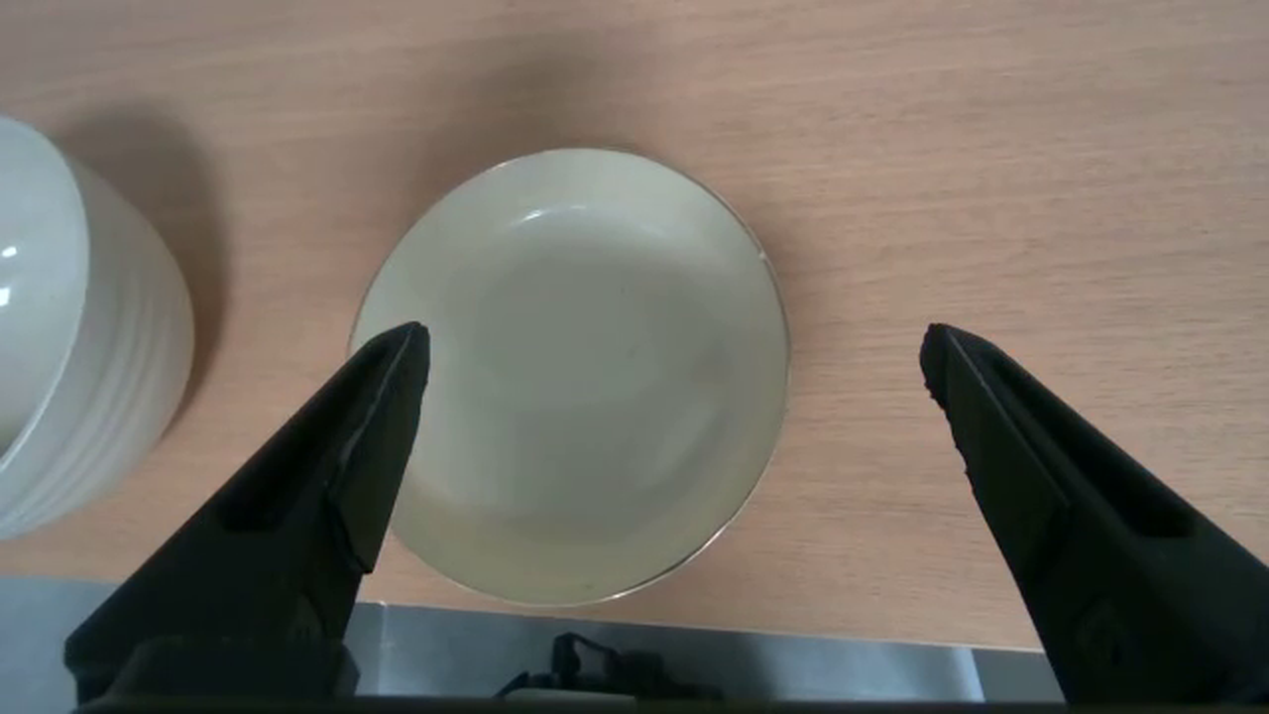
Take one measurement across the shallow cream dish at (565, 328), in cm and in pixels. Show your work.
Physical span ≈ 15.7 cm
Opposite edges: (525, 155), (628, 594)
Apparent span = √((628 − 525)² + (594 − 155)²) = 451 px
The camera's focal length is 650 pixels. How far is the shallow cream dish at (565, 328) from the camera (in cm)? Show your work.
Depth = focal length × physical span ÷ apparent span = 650 × 15.7 ÷ 451 = 22.6 cm
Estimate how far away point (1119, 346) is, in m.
0.197
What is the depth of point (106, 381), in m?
0.203
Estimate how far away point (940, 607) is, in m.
0.187
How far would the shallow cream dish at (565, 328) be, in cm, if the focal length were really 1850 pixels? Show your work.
Depth = focal length × physical span ÷ apparent span = 1850 × 15.7 ÷ 451 = 64.4 cm
